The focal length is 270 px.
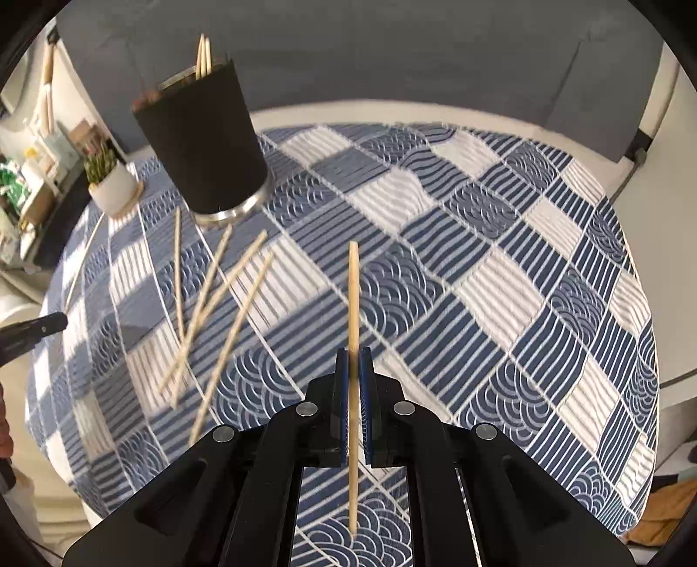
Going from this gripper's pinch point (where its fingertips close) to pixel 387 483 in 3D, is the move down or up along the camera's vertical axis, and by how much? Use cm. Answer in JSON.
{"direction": "down", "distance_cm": 10.2}

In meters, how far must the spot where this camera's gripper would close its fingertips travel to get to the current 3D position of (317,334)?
0.086

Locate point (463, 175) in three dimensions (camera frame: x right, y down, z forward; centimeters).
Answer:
(14.0, -13.9, 28.2)

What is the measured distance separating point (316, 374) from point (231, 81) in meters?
0.263

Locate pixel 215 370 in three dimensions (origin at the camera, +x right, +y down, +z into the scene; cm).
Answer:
(-11.2, 6.8, 20.1)

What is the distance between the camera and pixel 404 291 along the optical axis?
0.221 metres

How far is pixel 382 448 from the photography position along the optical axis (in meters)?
0.061

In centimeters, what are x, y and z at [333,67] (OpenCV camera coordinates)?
(-2.2, -34.6, 31.0)

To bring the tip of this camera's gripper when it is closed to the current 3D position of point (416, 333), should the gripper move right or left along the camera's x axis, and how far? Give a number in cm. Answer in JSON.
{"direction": "right", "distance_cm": 5.3}

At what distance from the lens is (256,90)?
1.134ft

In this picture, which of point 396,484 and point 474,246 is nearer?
point 396,484

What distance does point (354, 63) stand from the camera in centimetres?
30.1

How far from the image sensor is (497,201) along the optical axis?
0.861 ft

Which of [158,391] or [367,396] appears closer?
[367,396]

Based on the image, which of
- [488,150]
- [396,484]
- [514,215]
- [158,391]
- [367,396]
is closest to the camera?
[367,396]

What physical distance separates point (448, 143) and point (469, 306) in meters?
0.240

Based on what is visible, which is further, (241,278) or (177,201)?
(177,201)

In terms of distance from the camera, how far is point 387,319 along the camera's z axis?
0.697ft

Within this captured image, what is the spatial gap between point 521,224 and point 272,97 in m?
0.430

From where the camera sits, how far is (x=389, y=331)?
208 millimetres

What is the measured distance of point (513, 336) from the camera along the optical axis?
0.195 meters

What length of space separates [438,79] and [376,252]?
0.327 metres

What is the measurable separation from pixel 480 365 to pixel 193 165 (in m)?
0.306

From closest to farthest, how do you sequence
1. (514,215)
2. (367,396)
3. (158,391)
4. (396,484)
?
(367,396) < (396,484) < (158,391) < (514,215)

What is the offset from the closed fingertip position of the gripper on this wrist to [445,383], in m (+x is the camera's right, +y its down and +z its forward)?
(0.073, 0.034, 0.056)

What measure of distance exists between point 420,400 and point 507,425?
0.078m

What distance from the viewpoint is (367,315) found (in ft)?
0.706
